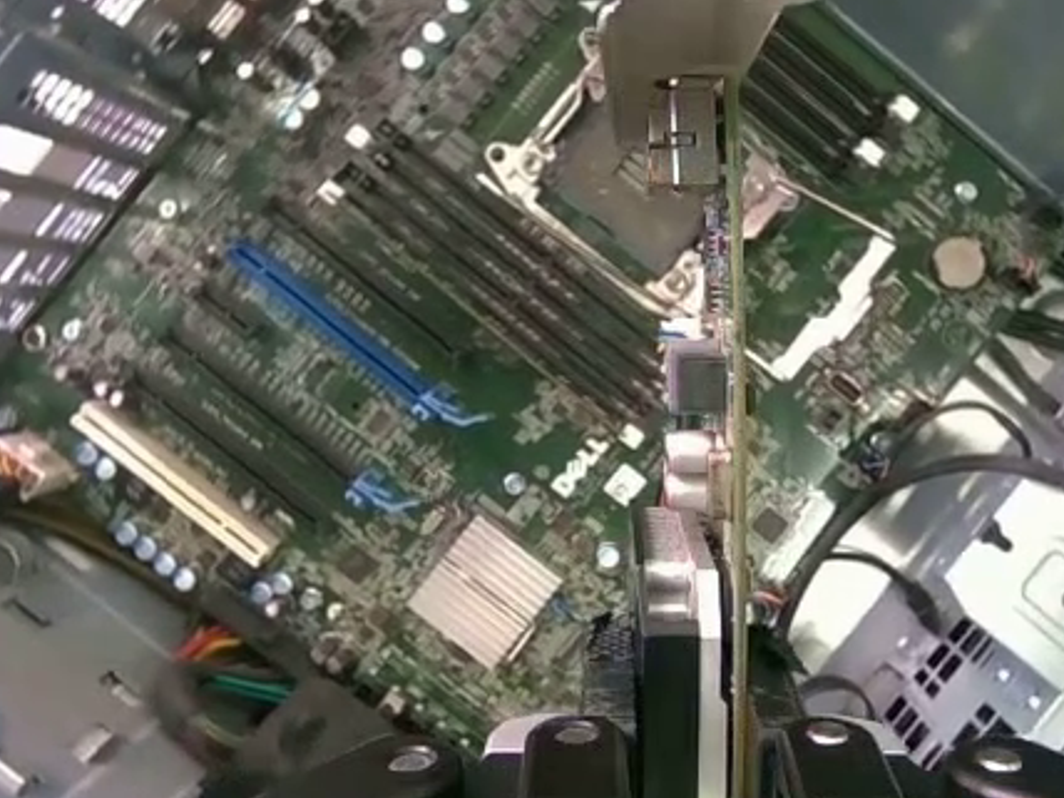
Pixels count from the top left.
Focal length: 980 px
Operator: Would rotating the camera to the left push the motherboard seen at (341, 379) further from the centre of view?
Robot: no
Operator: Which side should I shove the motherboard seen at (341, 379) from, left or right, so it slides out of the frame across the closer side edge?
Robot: right
